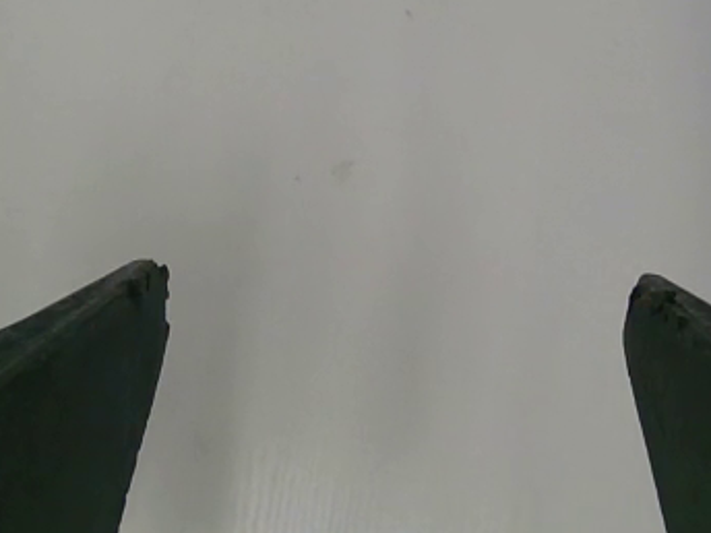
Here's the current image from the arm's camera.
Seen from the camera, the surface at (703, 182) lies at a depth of 0.416m.
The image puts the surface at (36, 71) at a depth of 0.323m.
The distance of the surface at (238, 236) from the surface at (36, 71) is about 0.103m.
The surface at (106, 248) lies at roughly 0.316m from the camera.
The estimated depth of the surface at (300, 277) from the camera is 0.337m.
